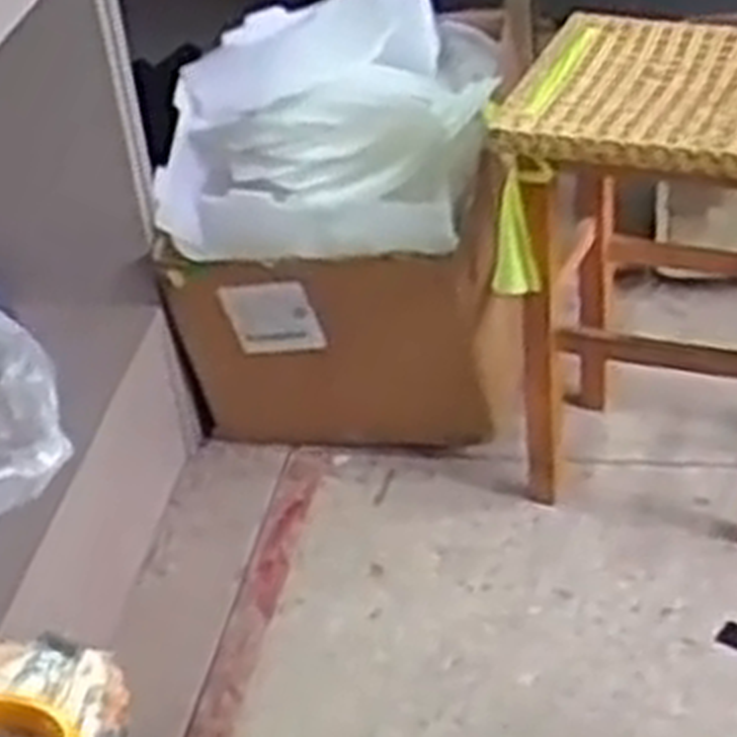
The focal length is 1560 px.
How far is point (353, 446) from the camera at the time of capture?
1.893 m

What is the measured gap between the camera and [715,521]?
1.747m

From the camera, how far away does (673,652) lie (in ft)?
5.182

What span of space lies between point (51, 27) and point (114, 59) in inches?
4.00

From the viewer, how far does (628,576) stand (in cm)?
167.5

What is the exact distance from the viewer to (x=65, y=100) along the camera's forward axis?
1.644m

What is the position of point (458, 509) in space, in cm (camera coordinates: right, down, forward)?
(10.4, 16.3, 179.6)

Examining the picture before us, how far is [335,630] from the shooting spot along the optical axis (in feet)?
5.500

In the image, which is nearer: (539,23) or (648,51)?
(648,51)

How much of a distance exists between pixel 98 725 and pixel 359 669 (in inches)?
45.05

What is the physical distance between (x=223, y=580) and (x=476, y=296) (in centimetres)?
42.3

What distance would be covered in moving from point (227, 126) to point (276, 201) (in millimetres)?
191

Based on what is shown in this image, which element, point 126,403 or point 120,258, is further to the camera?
point 126,403

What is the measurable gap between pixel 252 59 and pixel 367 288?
0.400m

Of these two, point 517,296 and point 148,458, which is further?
point 148,458

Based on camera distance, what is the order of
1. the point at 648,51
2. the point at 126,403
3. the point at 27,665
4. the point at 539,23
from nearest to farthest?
the point at 27,665
the point at 648,51
the point at 126,403
the point at 539,23

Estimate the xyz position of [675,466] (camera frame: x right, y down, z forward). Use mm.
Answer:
(358, 115, 1811)

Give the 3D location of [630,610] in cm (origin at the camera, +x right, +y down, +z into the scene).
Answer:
(27.6, 25.5, 163.1)

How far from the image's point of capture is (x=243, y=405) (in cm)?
189.6

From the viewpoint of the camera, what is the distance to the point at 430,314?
174.2cm

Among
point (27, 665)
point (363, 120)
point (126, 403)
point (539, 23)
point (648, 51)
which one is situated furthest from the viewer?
point (539, 23)

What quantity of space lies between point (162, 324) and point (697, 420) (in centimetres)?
65.1

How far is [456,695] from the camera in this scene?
155.5cm
